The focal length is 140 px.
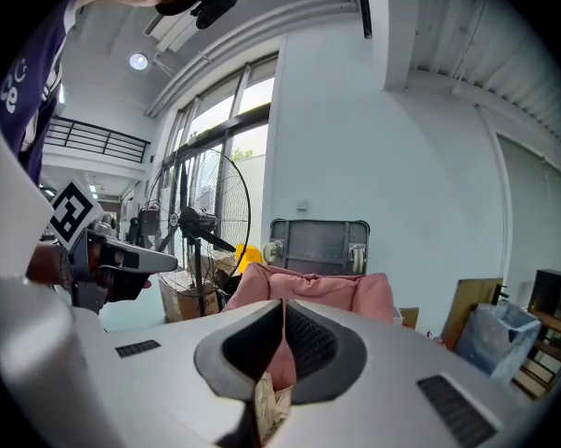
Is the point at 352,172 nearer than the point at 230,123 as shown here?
Yes

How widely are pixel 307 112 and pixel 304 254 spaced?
1.30m

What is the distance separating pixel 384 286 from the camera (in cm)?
42.8

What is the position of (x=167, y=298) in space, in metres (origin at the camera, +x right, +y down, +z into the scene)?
(-1.097, 0.705, 1.040)

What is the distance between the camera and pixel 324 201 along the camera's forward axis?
105.8cm

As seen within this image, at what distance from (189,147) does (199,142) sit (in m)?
0.32

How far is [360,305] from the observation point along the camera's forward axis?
0.44 meters

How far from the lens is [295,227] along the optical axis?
97.2 cm

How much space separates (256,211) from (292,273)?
1.18 m

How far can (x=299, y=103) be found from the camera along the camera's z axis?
3.867ft

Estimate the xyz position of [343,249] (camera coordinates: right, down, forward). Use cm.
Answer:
(38.6, 15.3, 80.9)

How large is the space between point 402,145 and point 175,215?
159.4cm

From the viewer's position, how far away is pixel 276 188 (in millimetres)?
1231

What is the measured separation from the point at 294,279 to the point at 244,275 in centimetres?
23.2

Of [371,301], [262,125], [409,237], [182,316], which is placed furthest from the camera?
[262,125]

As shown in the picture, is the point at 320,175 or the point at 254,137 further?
the point at 254,137

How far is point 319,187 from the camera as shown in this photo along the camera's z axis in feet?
3.53

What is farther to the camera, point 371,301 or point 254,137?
point 254,137

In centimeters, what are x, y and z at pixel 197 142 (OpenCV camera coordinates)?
(-155.8, -154.4, 222.3)

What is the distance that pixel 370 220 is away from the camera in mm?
912

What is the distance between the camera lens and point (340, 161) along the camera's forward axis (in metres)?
1.01

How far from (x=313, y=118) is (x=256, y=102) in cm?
129.5

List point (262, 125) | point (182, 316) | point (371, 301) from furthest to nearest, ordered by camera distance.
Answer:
point (262, 125)
point (182, 316)
point (371, 301)
